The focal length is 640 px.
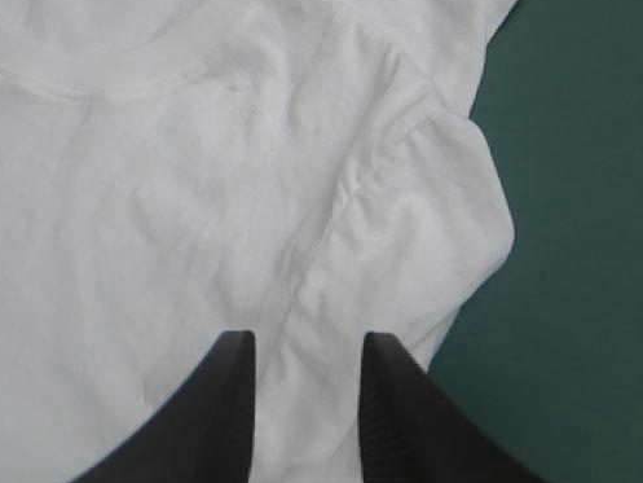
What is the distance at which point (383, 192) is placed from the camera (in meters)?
0.262

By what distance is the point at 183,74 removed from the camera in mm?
297

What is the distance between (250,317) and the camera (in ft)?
0.881

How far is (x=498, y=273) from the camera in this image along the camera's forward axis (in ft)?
0.882

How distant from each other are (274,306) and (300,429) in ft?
0.163

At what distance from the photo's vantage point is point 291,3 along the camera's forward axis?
0.974 feet

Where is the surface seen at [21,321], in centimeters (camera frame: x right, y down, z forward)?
(-13.2, 3.5, 28.1)

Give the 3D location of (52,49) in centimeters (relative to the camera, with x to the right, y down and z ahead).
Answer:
(-13.1, -9.3, 30.5)

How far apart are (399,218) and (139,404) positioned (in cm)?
13.3

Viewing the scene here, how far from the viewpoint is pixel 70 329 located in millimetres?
279

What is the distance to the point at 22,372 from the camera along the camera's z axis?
10.90 inches

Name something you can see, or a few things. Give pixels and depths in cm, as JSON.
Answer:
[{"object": "collar", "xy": [83, 52], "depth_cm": 30.3}]

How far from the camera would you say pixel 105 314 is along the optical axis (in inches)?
10.99

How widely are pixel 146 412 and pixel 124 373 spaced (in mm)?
19

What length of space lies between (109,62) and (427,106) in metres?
0.153
